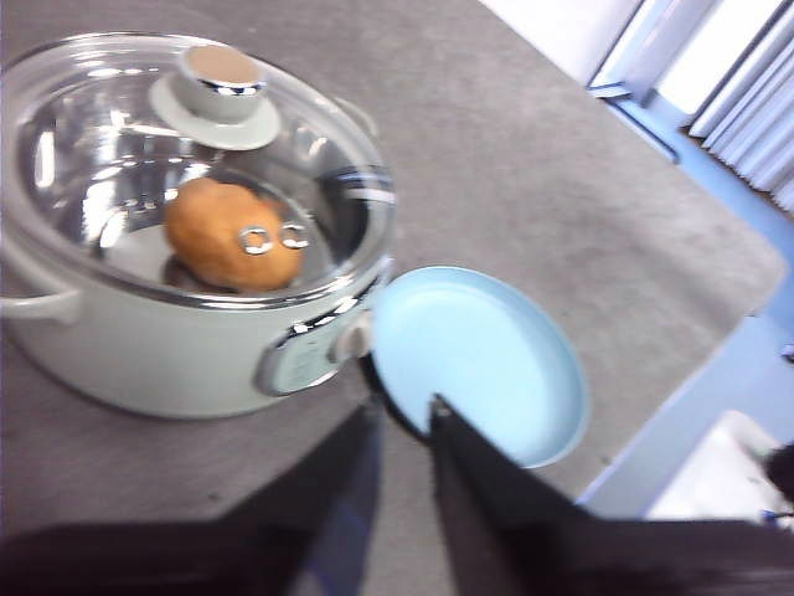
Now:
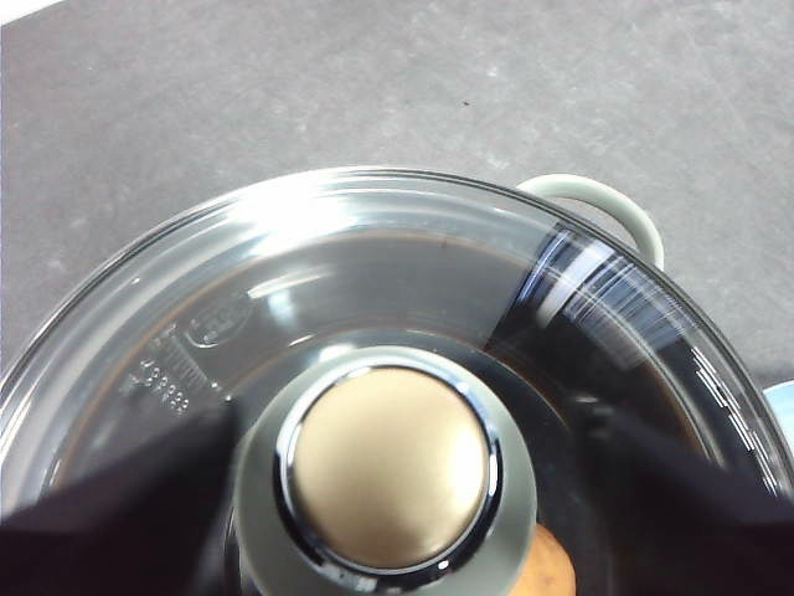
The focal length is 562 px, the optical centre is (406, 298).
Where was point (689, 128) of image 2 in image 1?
[440, 161]
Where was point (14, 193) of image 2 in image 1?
out of view
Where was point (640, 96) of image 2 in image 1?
[417, 138]
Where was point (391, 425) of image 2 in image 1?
[232, 62]
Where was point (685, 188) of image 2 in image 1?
[429, 186]
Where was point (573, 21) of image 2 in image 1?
[388, 93]
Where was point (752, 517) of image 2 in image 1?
on the gripper
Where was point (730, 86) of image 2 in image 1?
[469, 150]
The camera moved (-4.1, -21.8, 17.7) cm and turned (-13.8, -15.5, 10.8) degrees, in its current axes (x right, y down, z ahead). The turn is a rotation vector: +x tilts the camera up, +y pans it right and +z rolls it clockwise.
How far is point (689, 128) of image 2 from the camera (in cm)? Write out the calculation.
Match in image 1: (440, 161)
Lens distortion: small
With the camera's turn undone = (440, 161) rotated by (13.8, 15.5, -10.8) degrees = (565, -27)
Disparity in y = -27 - 128 = -155 px
Pixels from centre = -27 - 298 = -325 px
Depth = (focal length * move down - pixels from centre * move ahead) / disparity = (562 * (-21.8) - (-325) * 17.7) / (-155) = (-12251.6 - (-5752.5)) / (-155) = -6499.1 / (-155) = 41.9 cm
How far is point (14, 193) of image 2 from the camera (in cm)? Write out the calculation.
Match in image 1: out of view, so can't triangulate
Depth ≈ 37.0 cm
